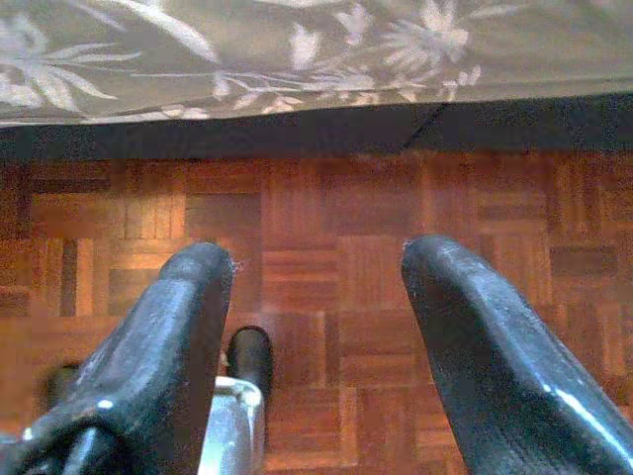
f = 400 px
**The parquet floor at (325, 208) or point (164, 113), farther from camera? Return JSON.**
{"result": "parquet floor at (325, 208)"}

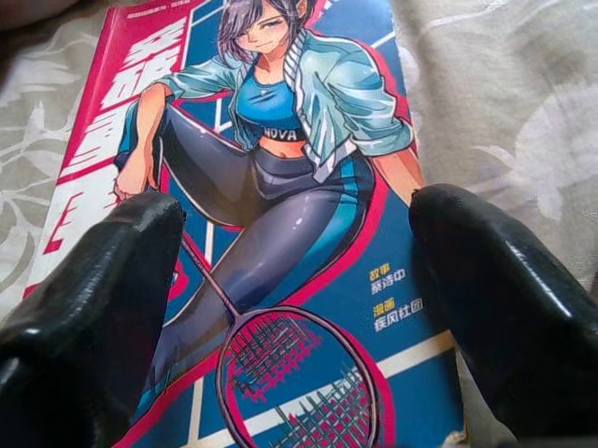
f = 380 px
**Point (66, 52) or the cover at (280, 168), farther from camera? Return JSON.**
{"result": "point (66, 52)"}

